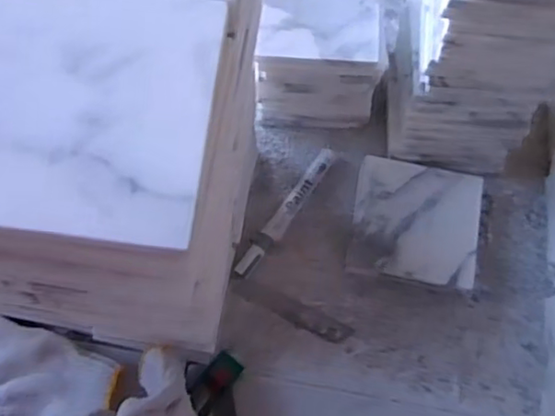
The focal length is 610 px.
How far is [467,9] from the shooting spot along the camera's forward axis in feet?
1.344

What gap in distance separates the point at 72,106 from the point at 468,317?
44.2cm

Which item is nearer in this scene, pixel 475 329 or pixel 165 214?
pixel 165 214

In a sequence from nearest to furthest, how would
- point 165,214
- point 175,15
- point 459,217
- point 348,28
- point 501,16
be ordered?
point 165,214, point 175,15, point 501,16, point 348,28, point 459,217

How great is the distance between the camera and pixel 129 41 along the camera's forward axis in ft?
0.748

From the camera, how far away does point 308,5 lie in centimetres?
49.5

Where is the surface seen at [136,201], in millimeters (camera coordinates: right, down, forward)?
(-49, -2, 206)

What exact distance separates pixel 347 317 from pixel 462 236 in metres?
0.120

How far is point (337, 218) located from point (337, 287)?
6.2cm

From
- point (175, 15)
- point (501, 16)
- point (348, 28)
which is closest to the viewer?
point (175, 15)

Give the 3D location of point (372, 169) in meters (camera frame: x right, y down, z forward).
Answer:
(0.083, -0.035, 0.561)

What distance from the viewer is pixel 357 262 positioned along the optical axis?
535mm

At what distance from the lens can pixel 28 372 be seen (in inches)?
19.43

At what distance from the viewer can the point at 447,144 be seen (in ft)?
1.845

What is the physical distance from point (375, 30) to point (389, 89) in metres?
0.098

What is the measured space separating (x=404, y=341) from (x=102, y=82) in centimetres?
39.7

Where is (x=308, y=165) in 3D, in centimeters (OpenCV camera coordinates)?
(2.8, -4.1, 58.0)

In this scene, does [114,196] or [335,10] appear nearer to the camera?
[114,196]

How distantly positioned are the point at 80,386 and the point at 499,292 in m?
0.369

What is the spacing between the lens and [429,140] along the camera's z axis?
559 mm

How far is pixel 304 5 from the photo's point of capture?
495 millimetres

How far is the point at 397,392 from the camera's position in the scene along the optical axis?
1.723 feet

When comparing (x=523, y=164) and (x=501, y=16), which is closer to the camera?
(x=501, y=16)
